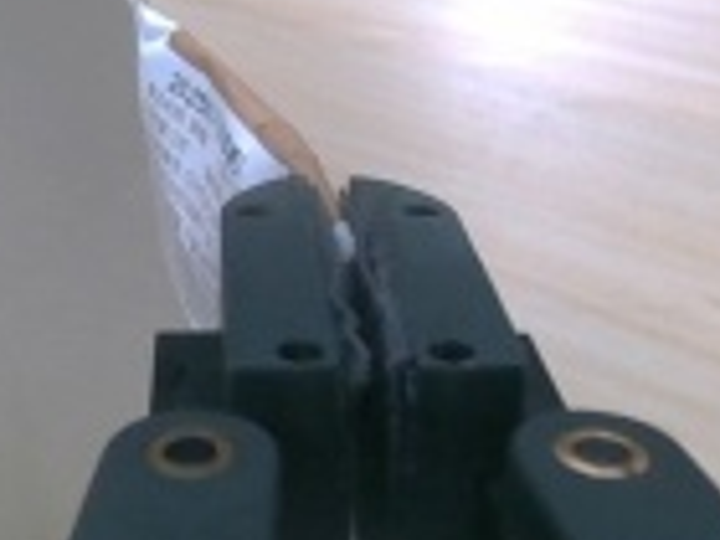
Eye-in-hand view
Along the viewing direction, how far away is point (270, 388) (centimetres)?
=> Maybe 7.9 centimetres.
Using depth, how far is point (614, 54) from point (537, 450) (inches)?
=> That's roughly 14.9 inches.
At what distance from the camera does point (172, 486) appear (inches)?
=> Roughly 2.7 inches.
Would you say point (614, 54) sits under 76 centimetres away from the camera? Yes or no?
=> Yes
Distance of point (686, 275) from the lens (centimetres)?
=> 35.1 centimetres.
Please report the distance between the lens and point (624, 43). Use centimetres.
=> Point (624, 43) sits about 43.6 centimetres away.
